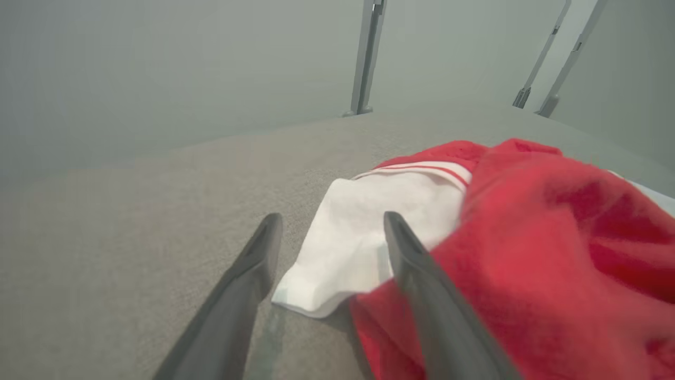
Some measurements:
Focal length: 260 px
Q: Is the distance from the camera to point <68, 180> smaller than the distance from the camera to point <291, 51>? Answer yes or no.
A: Yes
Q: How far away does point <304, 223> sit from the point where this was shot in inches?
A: 7.2
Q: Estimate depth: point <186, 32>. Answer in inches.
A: 16.0
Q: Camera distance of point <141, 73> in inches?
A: 15.9
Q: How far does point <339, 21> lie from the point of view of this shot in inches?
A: 21.7
